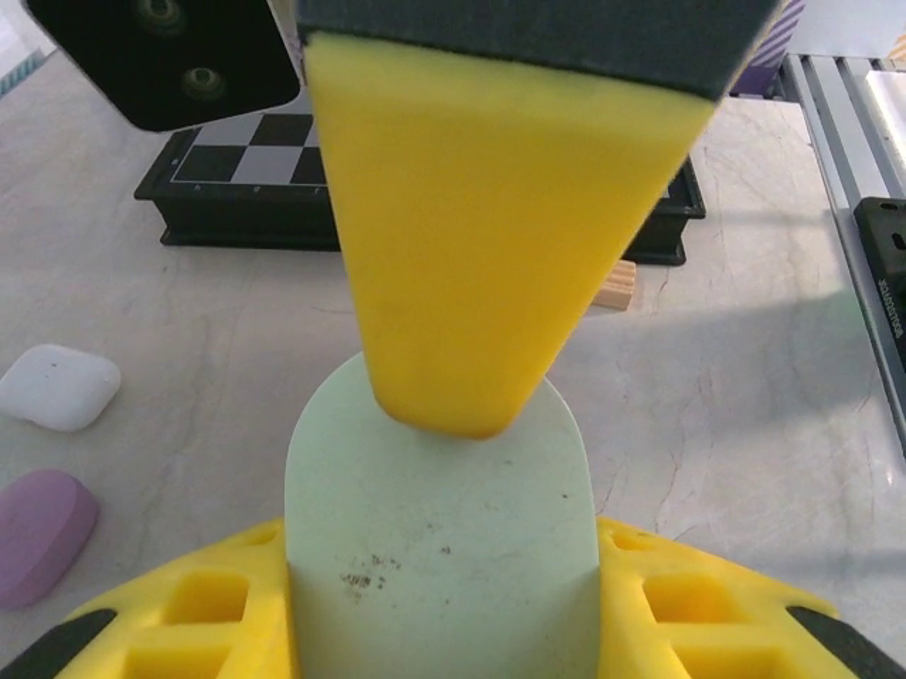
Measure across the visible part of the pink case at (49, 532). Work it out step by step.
Actual span ~ 5.3 cm
Opposite edges: (49, 470), (49, 590)
Span in pixels = 590 - 470 = 120 px
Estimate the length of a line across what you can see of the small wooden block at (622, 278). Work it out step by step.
Actual span ~ 3.3 cm
Opposite edges: (608, 308), (631, 262)
Span in pixels = sqrt((631 - 608)**2 + (308 - 262)**2) = 51 px
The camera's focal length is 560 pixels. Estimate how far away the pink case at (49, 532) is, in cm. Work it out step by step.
Depth = focal length * actual span / span in pixels = 560 * 5.3 / 120 = 24.7 cm
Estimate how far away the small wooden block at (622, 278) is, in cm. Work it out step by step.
Depth = focal length * actual span / span in pixels = 560 * 3.3 / 51 = 36.2 cm
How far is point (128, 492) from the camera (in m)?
0.28
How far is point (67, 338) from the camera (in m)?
0.34
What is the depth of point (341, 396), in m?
0.07
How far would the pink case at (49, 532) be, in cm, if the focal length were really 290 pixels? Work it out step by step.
Depth = focal length * actual span / span in pixels = 290 * 5.3 / 120 = 12.8 cm
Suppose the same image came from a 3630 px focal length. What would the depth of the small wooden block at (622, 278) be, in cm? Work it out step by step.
Depth = focal length * actual span / span in pixels = 3630 * 3.3 / 51 = 234.9 cm
